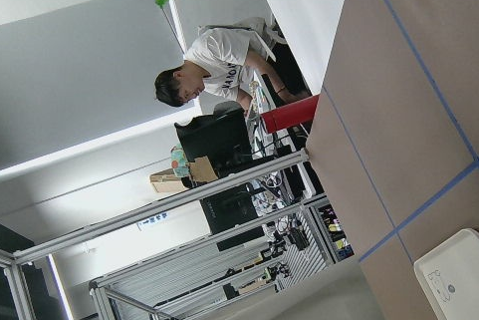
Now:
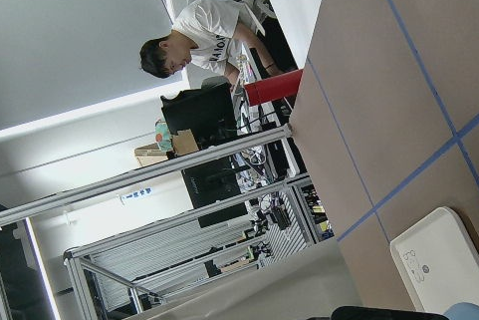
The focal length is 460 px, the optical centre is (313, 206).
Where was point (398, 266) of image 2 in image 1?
[423, 286]
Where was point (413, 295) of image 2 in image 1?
[439, 314]
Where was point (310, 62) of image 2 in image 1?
[325, 90]
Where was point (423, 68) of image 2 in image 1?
[441, 96]
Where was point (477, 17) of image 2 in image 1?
out of view
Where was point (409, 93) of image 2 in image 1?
[428, 120]
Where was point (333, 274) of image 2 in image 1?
[354, 293]
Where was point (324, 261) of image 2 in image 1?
[344, 281]
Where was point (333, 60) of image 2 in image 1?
[349, 88]
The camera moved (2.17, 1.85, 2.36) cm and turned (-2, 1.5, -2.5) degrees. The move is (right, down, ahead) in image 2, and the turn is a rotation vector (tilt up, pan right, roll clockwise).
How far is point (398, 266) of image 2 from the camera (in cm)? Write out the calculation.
Same point in image 1: (423, 286)
Lens distortion: small
Corrected for the turn = (423, 286) rotated by (2, -1.5, 2.5) degrees = (407, 274)
Parallax in x = 407 − 398 = 9 px, too small to triangulate
Estimated depth ≈ 97.3 cm
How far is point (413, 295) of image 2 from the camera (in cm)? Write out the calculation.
Same point in image 1: (439, 314)
Lens distortion: small
Corrected for the turn = (439, 314) rotated by (2, -1.5, 2.5) degrees = (421, 302)
Parallax in x = 421 − 413 = 8 px, too small to triangulate
Estimated depth ≈ 95.4 cm
